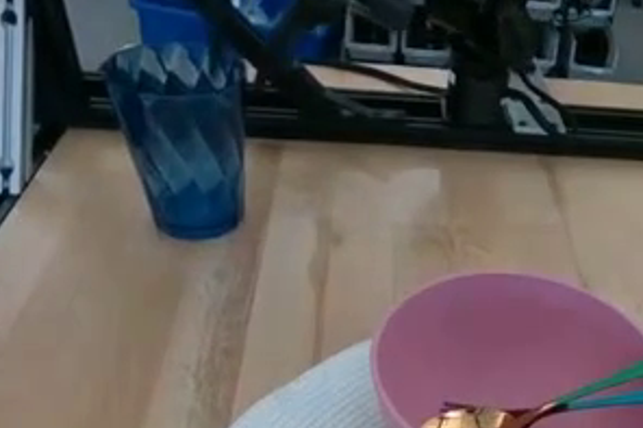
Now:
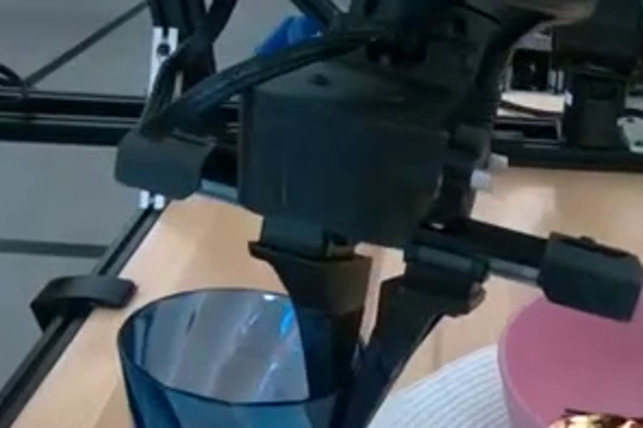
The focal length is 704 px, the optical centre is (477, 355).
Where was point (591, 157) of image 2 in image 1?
[476, 138]
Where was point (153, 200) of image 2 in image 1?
[7, 184]
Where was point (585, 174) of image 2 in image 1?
[470, 154]
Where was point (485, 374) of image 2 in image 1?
[362, 370]
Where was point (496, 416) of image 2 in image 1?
[370, 414]
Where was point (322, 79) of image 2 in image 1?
moved
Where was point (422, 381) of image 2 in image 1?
[303, 377]
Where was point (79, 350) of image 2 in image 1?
out of view
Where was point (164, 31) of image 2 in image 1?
out of view
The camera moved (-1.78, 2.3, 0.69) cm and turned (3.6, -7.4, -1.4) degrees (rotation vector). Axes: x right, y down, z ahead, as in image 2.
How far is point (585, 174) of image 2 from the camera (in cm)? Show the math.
Same point in image 1: (470, 154)
Lens distortion: small
With the camera's turn undone = (470, 154) rotated by (-3.6, 7.4, 1.4) degrees = (565, 201)
Disparity in y = 201 - 174 = 27 px
Pixels from centre = 201 - 355 = -154 px
Depth = (focal length * move down - pixels from centre * move ahead) / disparity = (704 * 2.3 - (-154) * 0.69) / 27 = (1619.2 - (-106.26)) / 27 = 1725.46 / 27 = 63.9 cm
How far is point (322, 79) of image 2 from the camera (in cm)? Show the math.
Same point in image 1: it moved, so can't triangulate
Depth by eye: about 20.7 cm
